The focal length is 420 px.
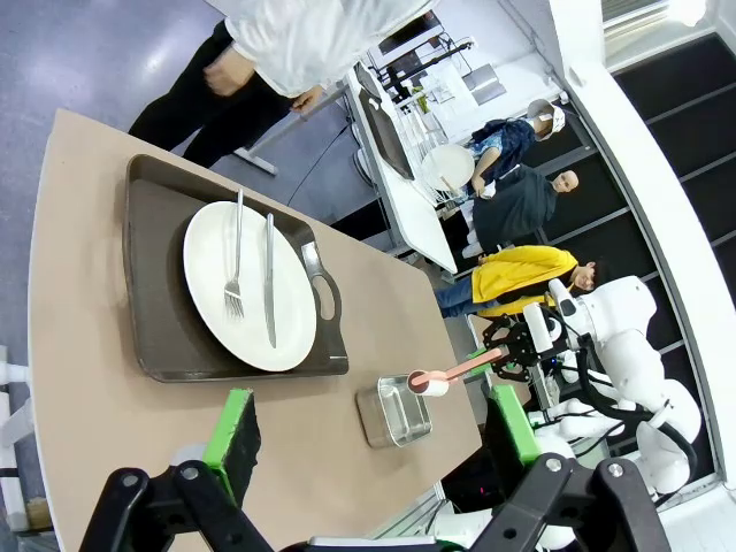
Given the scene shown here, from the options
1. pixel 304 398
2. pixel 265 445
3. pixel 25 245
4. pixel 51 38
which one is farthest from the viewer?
pixel 51 38

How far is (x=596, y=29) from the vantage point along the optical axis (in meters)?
2.858

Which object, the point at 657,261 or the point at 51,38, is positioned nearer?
the point at 51,38

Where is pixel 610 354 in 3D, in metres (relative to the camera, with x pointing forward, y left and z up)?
(0.619, -0.412, -0.123)

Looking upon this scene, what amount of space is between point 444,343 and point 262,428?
830 mm

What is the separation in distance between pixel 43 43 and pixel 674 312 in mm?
4786

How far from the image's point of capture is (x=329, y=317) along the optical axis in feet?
2.426

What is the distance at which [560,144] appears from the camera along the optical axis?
3.693 m

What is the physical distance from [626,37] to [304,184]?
3.587 m

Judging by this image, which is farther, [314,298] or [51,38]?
[51,38]

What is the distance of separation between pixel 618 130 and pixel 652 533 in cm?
430.8

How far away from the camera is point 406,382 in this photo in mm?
792

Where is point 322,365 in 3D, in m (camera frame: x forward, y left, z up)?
(0.658, 0.071, -0.133)

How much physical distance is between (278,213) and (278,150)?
2064mm

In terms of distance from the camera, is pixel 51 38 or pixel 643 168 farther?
pixel 643 168

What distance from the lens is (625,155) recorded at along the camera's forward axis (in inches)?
130.03

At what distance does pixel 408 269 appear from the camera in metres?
1.225

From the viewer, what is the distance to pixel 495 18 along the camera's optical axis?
3.738 meters

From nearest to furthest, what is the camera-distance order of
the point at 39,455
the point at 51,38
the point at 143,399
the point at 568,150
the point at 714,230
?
the point at 39,455 < the point at 143,399 < the point at 51,38 < the point at 714,230 < the point at 568,150

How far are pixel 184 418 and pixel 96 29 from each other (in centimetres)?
205.9

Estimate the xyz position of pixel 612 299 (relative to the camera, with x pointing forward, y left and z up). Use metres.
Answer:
(0.613, -0.409, -0.029)

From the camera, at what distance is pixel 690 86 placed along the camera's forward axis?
294.3 cm

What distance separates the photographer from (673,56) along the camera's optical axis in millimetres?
3020
